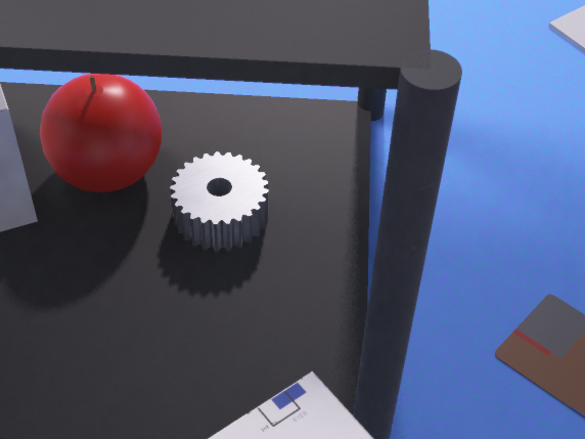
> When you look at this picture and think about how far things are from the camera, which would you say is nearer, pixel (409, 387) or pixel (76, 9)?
Pixel (76, 9).
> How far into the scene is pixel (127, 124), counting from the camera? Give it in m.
0.541 m.
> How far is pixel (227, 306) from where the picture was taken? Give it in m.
0.530 m.
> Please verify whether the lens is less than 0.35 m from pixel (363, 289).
Nope.
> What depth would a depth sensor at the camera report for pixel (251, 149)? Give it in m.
0.606 m.
